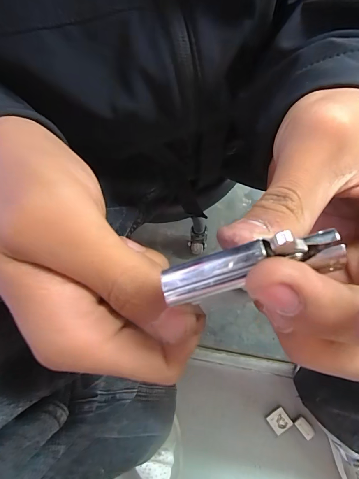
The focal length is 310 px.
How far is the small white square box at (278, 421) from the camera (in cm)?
57.0
